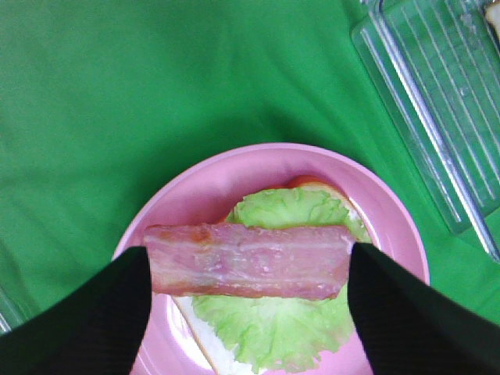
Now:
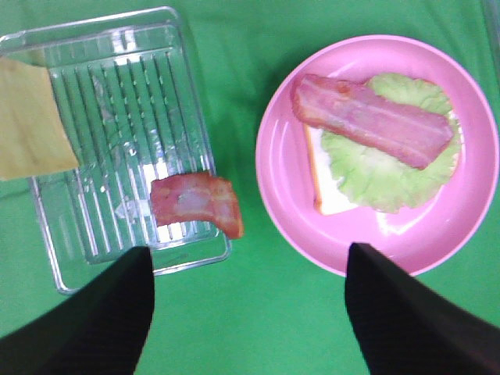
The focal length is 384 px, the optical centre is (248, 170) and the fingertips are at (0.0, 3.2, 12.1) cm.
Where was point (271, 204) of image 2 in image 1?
out of view
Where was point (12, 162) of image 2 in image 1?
out of view
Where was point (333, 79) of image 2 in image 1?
[185, 224]
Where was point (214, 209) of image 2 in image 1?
out of view
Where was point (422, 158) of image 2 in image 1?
[330, 286]
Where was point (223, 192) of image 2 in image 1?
out of view
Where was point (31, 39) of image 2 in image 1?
out of view
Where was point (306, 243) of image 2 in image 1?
out of view
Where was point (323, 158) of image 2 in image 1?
[205, 328]
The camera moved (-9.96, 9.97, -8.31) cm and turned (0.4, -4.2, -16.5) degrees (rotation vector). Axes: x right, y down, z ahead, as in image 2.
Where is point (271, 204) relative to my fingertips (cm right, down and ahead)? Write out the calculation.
In image 1: out of view, so can't triangulate
Depth ≈ 32.3 cm
Right of the camera = (x - centre x) × depth / focal length = (271 - 248) × 32.3 / 384 = 1.9 cm
Down from the camera = (y - centre y) × depth / focal length = (204 - 170) × 32.3 / 384 = 2.9 cm
From the fingertips = (right, down, depth) - fingertips = (1.9, 2.9, 32.3) - (0.0, 3.2, 12.1) = (1.9, -0.3, 20.2) cm
Between the fingers? no
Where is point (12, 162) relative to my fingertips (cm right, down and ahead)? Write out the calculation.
In image 1: out of view, so can't triangulate
Depth ≈ 26.4 cm
Right of the camera ≈ -16.0 cm
Down from the camera ≈ -0.6 cm
From the fingertips = (right, down, depth) - fingertips = (-16.0, -0.6, 26.4) - (0.0, 3.2, 12.1) = (-16.0, -3.8, 14.3) cm
Between the fingers? no
